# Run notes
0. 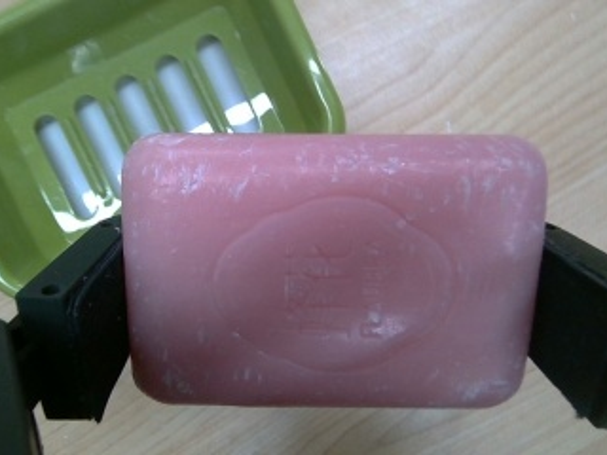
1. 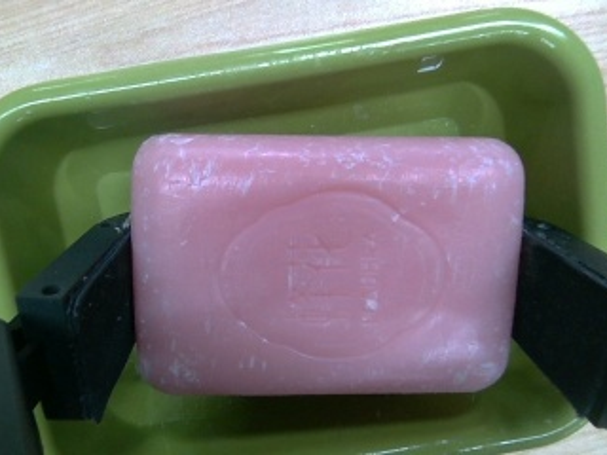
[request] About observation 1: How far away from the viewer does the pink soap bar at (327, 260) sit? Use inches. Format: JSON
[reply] {"result_in": 2.7}
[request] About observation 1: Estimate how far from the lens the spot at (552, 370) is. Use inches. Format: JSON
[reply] {"result_in": 2.9}
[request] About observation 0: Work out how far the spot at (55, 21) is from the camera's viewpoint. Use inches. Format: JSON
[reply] {"result_in": 5.1}
